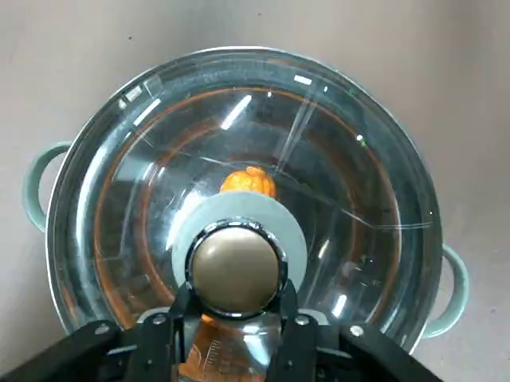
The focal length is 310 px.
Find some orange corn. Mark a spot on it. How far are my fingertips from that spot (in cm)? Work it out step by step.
Where the fingertips would meet: at (240, 295), depth ≈ 15.6 cm
Orange corn: at (248, 181), depth ≈ 22.7 cm
Forward = object depth - fingertip depth = 22.7 - 15.6 = 7.1 cm
Right of the fingertips ≈ 0.2 cm
Down from the fingertips ≈ -6.1 cm
Distance = √(forward² + right² + down²) = √(7.1² + 0.2² + (-6.1)²) = 9.4 cm
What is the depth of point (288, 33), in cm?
32.3
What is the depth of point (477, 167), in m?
0.321
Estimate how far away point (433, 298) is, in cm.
17.6
